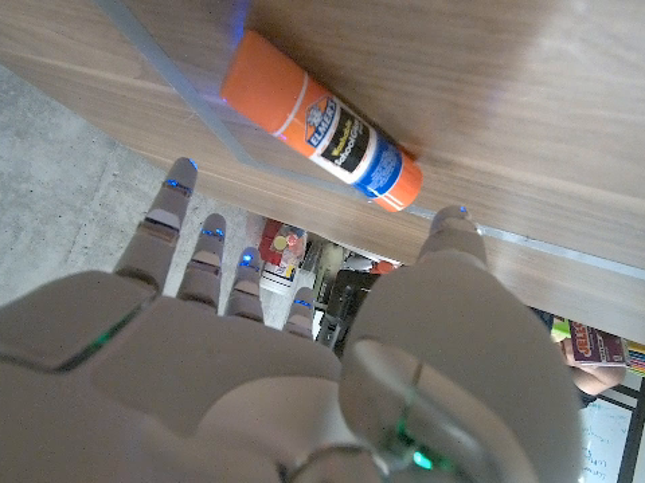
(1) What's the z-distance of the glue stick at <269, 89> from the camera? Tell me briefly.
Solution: From where the picture was taken, the glue stick at <269, 89> is about 11.7 centimeters away.
